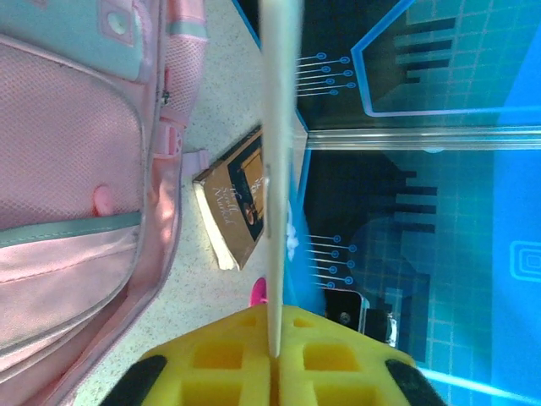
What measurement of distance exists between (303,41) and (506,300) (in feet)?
2.020

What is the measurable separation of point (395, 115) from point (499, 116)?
7.95 inches

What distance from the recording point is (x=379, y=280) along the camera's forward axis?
2.374 ft

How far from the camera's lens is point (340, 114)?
766 mm

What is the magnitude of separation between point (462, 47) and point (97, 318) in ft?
2.023

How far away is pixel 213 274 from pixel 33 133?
0.335 m

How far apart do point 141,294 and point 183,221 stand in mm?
146

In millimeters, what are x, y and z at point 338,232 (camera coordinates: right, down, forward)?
(163, 71, 790)

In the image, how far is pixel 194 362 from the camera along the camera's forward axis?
0.065m

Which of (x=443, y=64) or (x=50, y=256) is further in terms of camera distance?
(x=443, y=64)

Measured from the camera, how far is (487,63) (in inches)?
21.43

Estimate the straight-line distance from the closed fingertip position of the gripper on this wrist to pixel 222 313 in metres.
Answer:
0.429

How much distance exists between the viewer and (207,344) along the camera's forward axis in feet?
0.232

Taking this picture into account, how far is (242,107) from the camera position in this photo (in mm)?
512

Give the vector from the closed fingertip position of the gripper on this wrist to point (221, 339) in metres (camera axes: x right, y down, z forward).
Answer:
(-0.012, -0.004, -0.022)

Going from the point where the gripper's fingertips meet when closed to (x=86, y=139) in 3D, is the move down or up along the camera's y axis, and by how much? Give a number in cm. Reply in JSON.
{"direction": "up", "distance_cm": 7.0}

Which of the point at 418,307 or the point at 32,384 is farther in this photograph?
the point at 418,307

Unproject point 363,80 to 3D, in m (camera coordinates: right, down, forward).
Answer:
(0.181, -0.238, 0.640)

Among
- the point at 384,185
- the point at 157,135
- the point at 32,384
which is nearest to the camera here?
the point at 32,384

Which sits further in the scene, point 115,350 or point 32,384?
point 115,350

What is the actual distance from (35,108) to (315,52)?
517 millimetres

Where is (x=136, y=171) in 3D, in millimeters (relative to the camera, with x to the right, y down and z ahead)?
(-95, -22, 232)

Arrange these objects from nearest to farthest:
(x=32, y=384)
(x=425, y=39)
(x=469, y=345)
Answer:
(x=32, y=384)
(x=425, y=39)
(x=469, y=345)

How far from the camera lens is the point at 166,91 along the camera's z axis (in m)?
0.288

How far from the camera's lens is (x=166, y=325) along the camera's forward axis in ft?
1.251

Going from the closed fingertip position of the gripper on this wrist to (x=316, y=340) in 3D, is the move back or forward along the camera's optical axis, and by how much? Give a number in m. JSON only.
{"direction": "back", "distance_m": 0.022}

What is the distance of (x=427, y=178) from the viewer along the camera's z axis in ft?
2.467
